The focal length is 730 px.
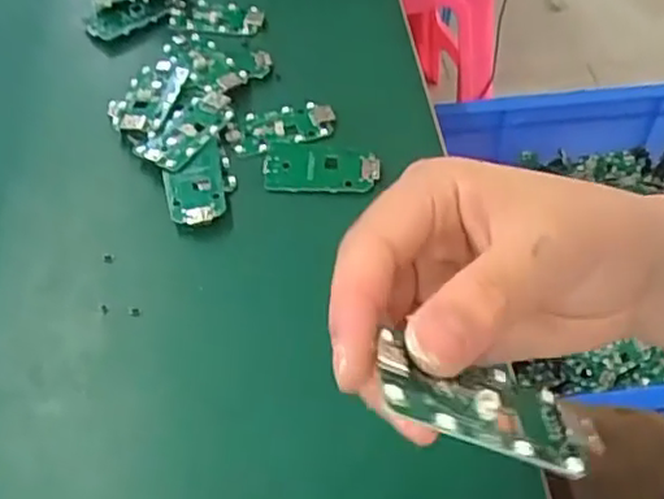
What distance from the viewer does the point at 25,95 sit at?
46.4 centimetres

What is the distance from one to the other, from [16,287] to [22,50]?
0.211 metres

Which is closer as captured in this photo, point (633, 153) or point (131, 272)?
point (131, 272)

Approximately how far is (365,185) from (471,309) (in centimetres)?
23.0

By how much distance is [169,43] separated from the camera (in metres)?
0.477

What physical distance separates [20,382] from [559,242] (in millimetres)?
250

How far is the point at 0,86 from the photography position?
46.9 centimetres

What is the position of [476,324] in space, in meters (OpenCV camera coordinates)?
(0.036, 0.019, 0.183)

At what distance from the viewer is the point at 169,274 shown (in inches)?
14.68

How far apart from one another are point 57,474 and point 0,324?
0.282 ft

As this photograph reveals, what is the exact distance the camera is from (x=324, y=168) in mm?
414

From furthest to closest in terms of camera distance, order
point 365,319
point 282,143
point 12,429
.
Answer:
point 282,143
point 12,429
point 365,319

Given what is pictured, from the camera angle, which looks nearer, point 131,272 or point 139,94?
point 131,272

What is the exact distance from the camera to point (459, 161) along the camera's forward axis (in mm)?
232

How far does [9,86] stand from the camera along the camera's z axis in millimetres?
470

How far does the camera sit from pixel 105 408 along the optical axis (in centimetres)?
32.5

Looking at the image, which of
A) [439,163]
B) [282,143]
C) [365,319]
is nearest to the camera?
[365,319]

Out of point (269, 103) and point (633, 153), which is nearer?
point (269, 103)

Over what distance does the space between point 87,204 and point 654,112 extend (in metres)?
0.685

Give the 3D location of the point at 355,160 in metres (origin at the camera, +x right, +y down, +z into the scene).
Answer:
(0.013, -0.050, 0.415)

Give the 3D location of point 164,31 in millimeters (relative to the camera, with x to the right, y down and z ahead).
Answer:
(-111, -144, 491)

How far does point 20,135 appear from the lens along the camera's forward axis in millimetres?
435

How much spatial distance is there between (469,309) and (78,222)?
0.271m
